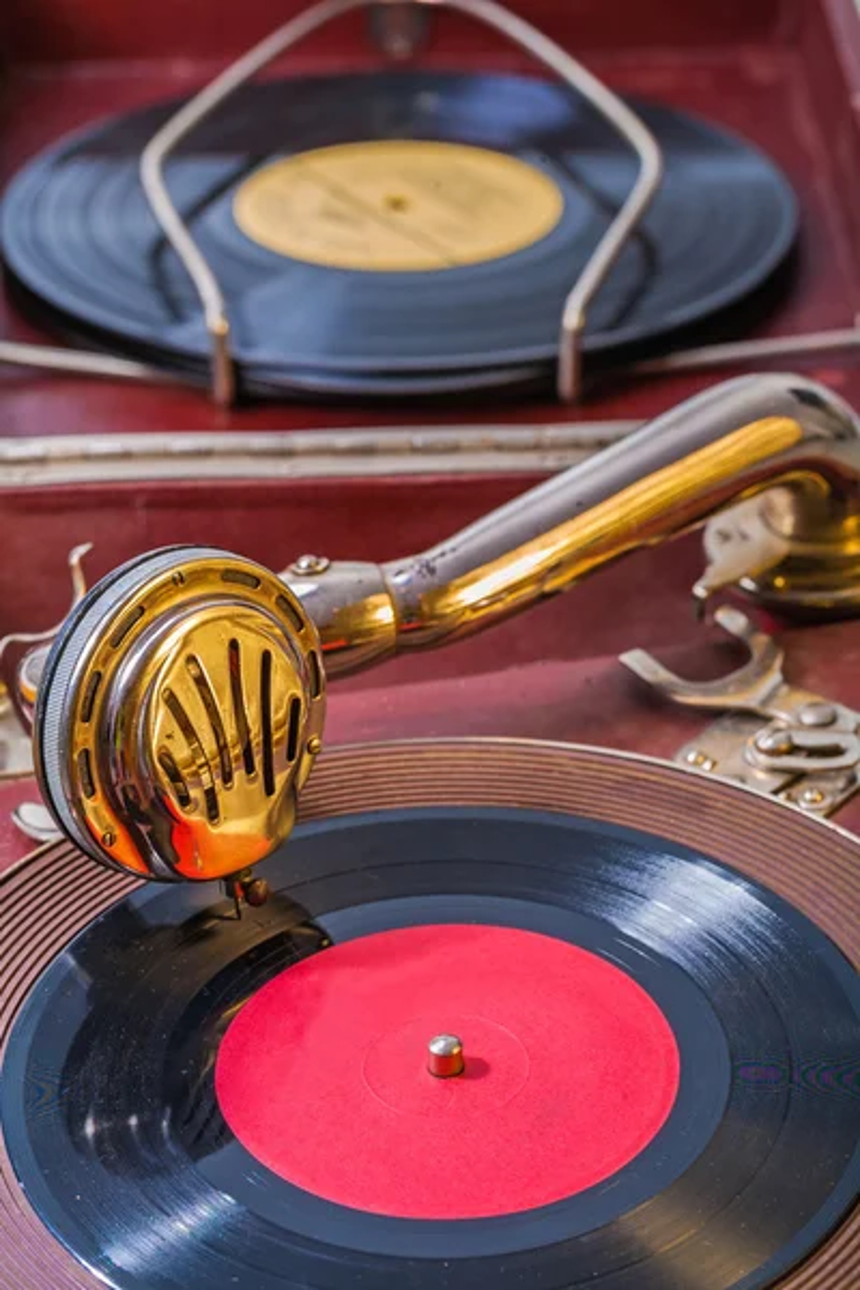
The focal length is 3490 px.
Please tell me how long the yellow label print is. I need it in cm. Just the number.
10.2
what depth is the yellow label print at
I need it in cm. Just the number.
109.4
